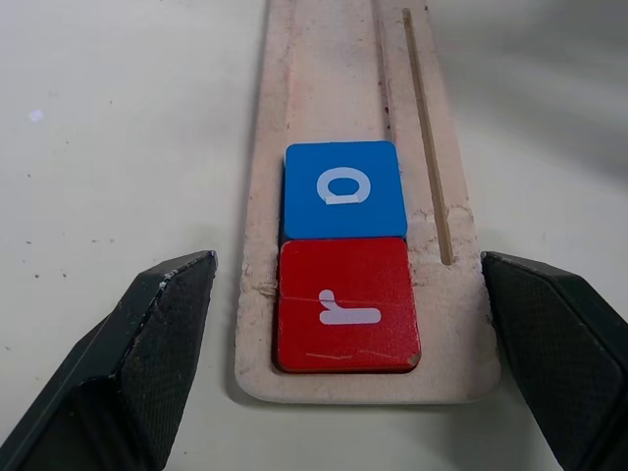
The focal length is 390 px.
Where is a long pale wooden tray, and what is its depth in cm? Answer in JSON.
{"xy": [351, 74], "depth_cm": 13.1}
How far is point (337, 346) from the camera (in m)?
0.082
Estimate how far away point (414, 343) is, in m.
0.082
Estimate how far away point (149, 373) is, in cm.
6.6
